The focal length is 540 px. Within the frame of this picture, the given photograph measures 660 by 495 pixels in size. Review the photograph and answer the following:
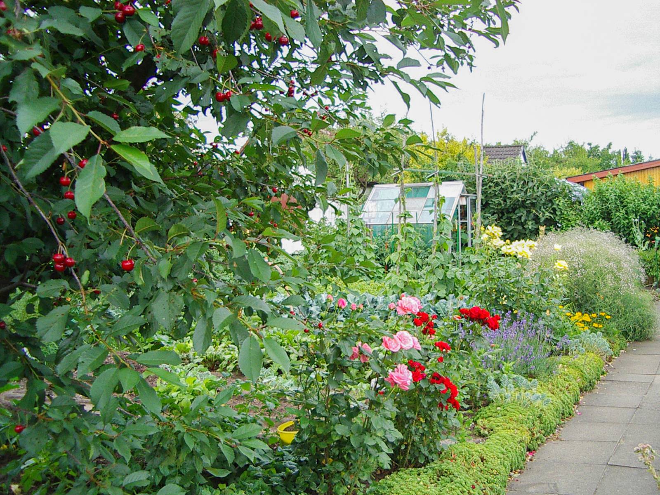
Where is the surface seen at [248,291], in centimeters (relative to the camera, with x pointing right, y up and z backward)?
(-23, -12, -150)

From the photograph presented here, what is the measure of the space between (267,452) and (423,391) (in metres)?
0.89

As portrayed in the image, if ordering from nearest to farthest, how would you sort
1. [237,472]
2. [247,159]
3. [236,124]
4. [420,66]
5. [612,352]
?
[236,124]
[420,66]
[247,159]
[237,472]
[612,352]

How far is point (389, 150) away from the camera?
1.86 m

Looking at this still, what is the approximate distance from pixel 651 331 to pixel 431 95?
266 inches

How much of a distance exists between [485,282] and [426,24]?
14.9ft

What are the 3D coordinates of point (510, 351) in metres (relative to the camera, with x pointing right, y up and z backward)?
(1.60, -0.92, -4.77)

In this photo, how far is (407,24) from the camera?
4.53 feet

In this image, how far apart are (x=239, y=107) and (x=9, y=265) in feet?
3.38

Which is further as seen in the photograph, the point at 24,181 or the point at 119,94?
the point at 119,94

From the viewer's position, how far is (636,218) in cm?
1268

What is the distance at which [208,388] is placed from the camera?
3674mm

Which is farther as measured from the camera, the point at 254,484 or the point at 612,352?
the point at 612,352

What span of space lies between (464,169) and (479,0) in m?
15.8

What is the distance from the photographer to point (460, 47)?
1.83 metres

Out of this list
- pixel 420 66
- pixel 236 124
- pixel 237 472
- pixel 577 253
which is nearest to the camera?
pixel 236 124

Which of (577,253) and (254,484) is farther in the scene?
(577,253)

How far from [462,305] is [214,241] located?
4.31 metres

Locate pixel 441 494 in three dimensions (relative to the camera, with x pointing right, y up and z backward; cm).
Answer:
(54, -120, -261)

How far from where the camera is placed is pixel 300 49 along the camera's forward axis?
1.93 m

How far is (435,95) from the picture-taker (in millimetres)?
1615

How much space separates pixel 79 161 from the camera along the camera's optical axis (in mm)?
1104

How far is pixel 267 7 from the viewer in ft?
2.43
